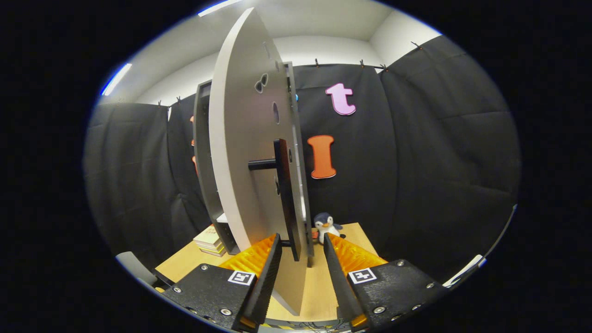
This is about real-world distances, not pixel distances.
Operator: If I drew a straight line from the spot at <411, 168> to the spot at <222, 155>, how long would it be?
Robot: around 101.2 centimetres
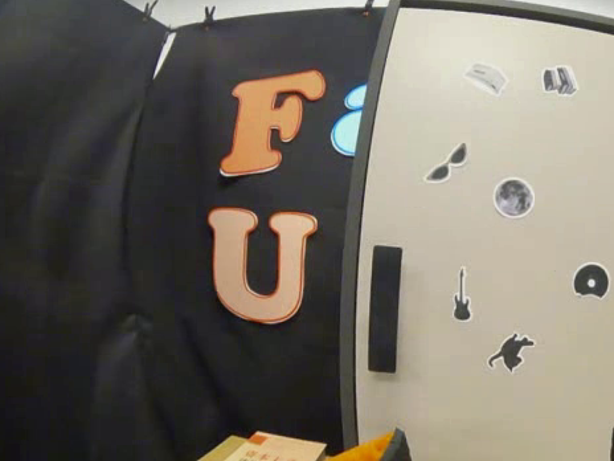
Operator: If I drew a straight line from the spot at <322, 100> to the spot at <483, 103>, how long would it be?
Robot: around 71.1 centimetres
